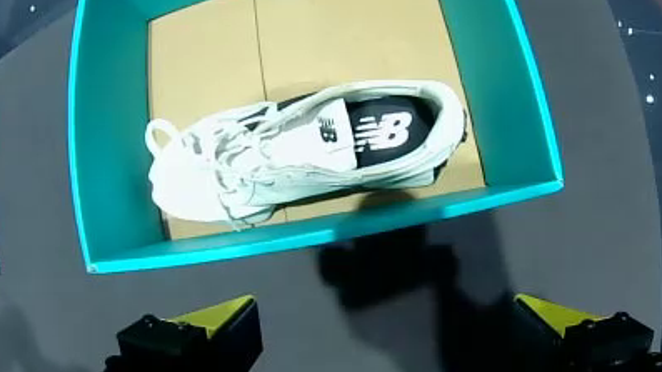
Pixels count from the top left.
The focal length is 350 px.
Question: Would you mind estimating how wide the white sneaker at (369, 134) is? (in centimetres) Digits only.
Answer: 7.3

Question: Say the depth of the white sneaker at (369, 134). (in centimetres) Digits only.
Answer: 30.5

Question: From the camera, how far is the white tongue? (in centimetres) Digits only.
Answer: 25.3

